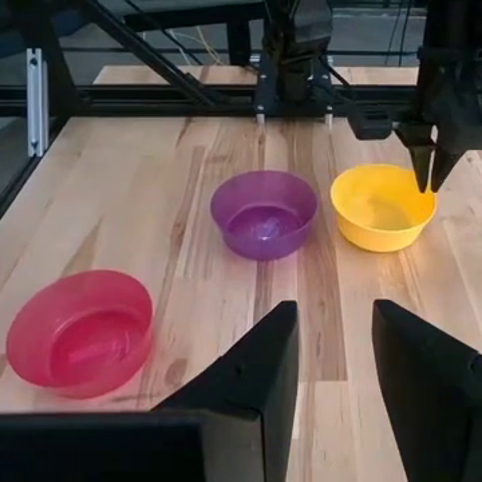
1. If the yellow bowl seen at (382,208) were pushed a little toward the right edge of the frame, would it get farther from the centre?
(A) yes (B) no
A
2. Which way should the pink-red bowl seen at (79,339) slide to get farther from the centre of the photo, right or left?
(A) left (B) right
A
